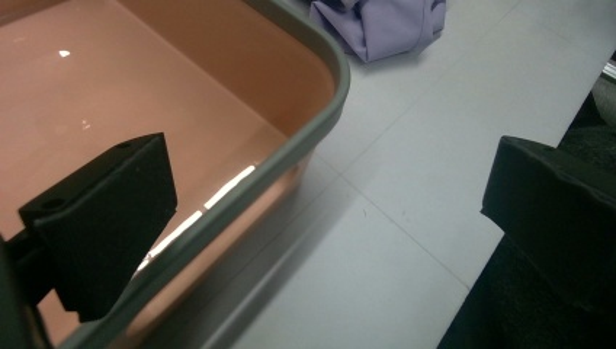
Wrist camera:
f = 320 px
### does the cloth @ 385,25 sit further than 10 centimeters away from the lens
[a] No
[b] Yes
b

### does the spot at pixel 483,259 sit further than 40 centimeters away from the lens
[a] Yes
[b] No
b

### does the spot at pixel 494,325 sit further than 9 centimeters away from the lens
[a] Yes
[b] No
a

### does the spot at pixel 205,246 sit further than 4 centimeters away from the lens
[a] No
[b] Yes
b

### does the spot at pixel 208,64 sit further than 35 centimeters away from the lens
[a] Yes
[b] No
b

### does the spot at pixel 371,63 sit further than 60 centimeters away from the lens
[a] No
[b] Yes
a

